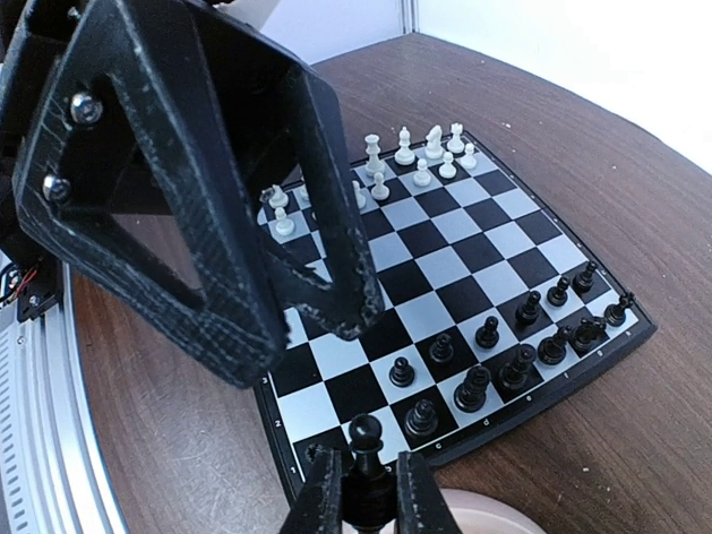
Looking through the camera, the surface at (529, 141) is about 397mm away.
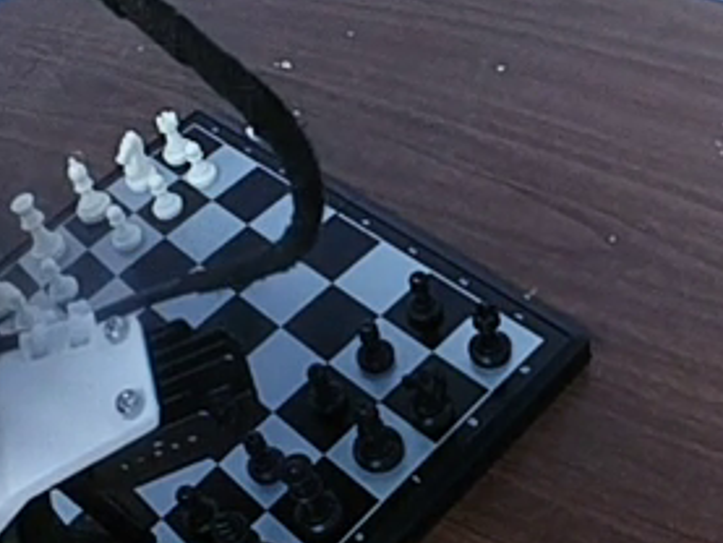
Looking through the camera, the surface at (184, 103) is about 556mm away.
